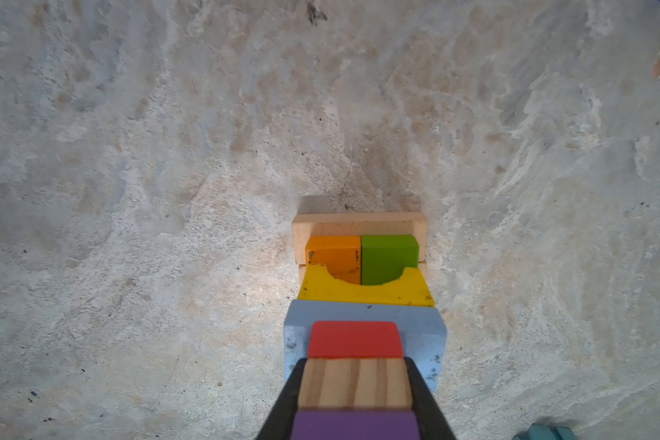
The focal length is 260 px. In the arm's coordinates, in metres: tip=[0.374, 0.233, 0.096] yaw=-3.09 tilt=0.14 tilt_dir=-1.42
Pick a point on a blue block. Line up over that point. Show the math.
Blue block: pixel (422, 329)
Where the gripper would land: (354, 264)
Error right in the image ~ 0.027 m
Error up in the image ~ 0.012 m (measured in the arm's xy plane; from this camera angle, the point appears below the landing spot)
Image right, in the arm's axes = (cos(yaw), sin(yaw)) = (cos(-3.09), sin(-3.09)) = (-0.999, -0.052)
Image up, in the arm's axes = (-sin(yaw), cos(yaw)) = (0.052, -0.999)
Move = error right * image right + error up * image up = 0.027 * (-0.999, -0.052) + 0.012 * (0.052, -0.999) = (-0.026, -0.013) m
Goal = tip + move = (0.374, 0.233) + (-0.026, -0.013) = (0.348, 0.220) m
Distance to move = sqrt((-0.026)**2 + (-0.013)**2) = 0.029 m
Lined up before the move (within 0.02 m)? 0.029 >= 0.02, so no
